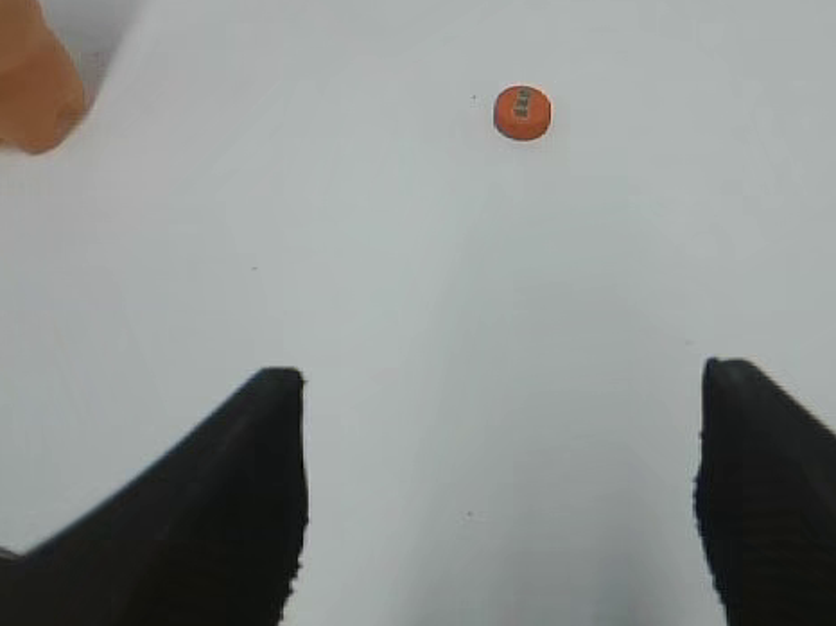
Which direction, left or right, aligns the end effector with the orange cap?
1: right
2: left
1
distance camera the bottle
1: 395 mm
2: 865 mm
1
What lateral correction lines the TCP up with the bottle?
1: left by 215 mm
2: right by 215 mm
1
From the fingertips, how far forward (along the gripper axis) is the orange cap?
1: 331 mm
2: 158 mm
1
